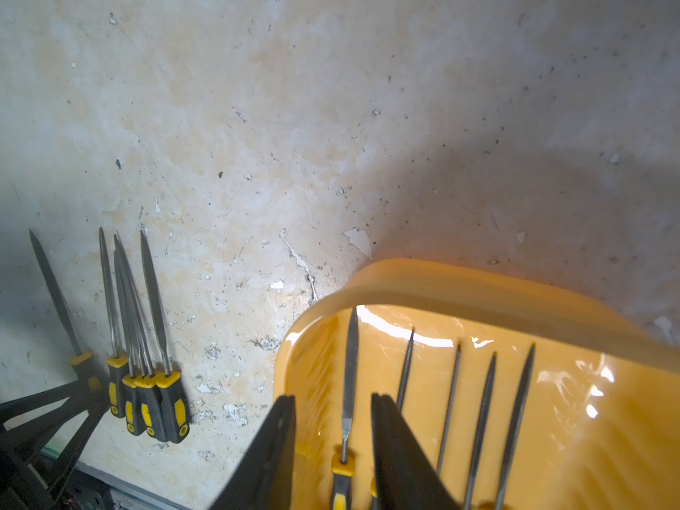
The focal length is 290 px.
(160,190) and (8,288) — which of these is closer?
(160,190)

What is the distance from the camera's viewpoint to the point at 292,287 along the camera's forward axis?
0.607 ft

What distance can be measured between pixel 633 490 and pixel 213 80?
280mm

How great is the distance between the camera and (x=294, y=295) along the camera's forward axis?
0.187 m

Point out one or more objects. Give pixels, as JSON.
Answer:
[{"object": "yellow-orange storage box", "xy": [479, 287]}]

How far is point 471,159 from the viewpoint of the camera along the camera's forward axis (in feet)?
0.451

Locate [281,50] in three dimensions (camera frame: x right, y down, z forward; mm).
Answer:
(-30, -98, 144)

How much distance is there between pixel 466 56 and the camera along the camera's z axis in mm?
126

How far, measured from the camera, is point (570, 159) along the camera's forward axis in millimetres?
128

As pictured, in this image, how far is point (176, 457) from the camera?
28.8cm

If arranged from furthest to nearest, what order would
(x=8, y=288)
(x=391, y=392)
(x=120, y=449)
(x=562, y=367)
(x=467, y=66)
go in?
(x=120, y=449) → (x=8, y=288) → (x=391, y=392) → (x=562, y=367) → (x=467, y=66)

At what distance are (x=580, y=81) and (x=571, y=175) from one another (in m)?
0.035

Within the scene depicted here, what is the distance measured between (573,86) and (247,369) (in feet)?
0.801

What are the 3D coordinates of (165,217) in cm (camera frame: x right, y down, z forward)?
(-12.4, -2.5, 19.6)

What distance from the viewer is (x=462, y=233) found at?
5.85 inches

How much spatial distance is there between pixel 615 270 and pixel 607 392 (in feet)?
0.193

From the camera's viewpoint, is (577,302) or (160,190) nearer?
(577,302)

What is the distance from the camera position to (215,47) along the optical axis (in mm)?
152
